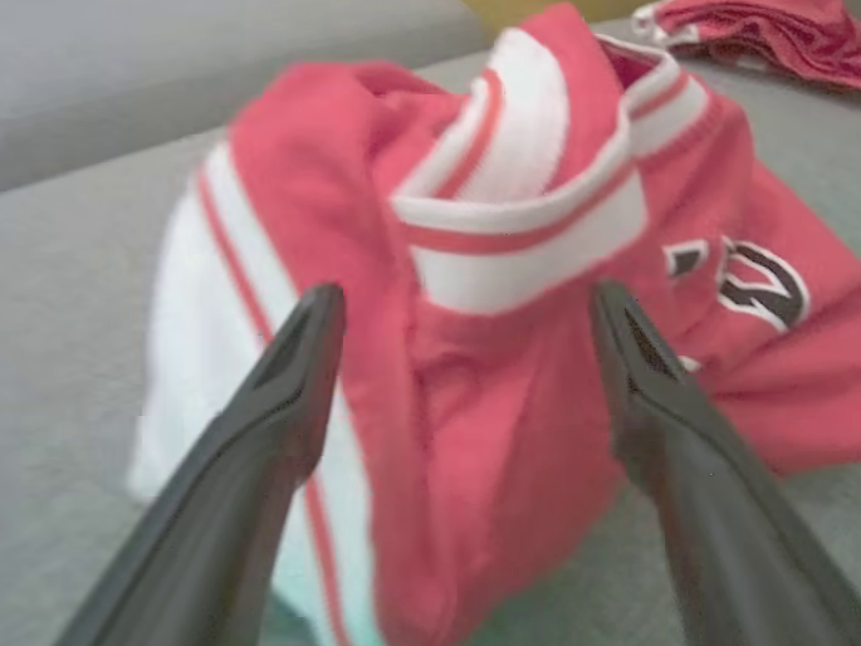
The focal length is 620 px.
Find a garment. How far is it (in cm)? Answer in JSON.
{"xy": [460, 449], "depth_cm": 9.3}
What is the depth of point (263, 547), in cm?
6.8
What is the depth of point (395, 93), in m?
0.129
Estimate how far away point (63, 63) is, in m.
0.450
